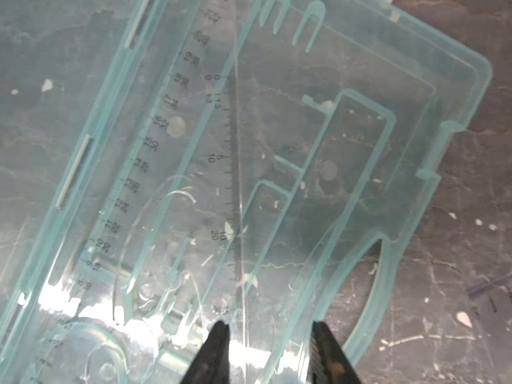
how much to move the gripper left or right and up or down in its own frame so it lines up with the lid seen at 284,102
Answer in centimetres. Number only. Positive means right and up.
(0.4, 5.8)
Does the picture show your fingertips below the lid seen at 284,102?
yes
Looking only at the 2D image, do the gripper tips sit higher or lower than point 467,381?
higher
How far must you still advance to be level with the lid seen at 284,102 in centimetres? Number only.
7.2
